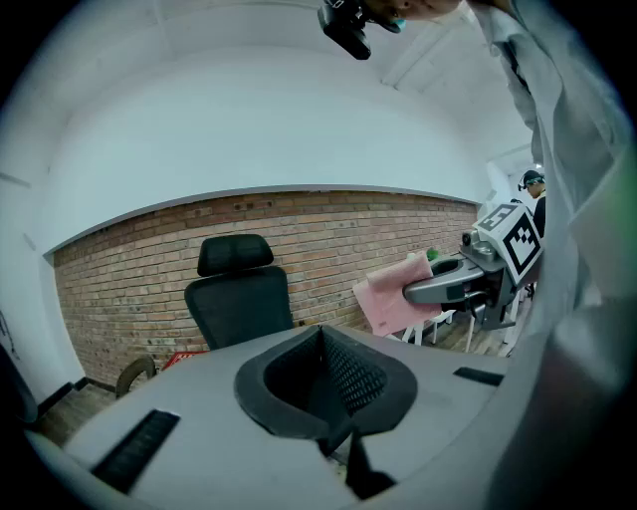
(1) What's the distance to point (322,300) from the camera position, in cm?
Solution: That's 102.3 centimetres.
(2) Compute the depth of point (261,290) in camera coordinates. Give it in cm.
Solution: Close to 81.1 centimetres.
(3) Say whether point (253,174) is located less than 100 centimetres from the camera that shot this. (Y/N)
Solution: Y
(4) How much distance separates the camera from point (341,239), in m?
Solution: About 1.102 metres from the camera.
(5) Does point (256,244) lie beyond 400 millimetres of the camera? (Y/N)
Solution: Y
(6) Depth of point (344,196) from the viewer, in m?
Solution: Somewhere near 1.124 metres.
